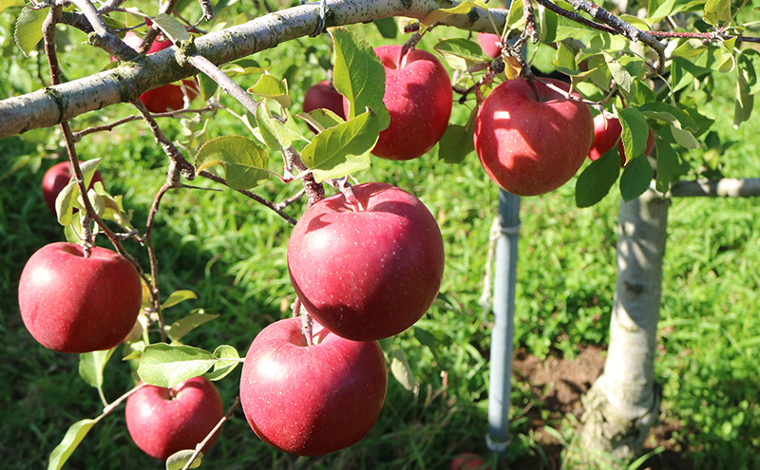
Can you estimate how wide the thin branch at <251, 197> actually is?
0.4 cm

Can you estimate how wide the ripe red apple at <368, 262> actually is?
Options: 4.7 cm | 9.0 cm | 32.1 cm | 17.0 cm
9.0 cm

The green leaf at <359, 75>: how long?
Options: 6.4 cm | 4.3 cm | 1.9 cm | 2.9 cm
6.4 cm

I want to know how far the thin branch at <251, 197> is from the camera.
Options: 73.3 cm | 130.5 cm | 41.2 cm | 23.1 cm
73.3 cm

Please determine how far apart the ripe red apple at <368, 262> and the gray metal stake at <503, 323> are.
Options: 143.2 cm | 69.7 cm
69.7 cm

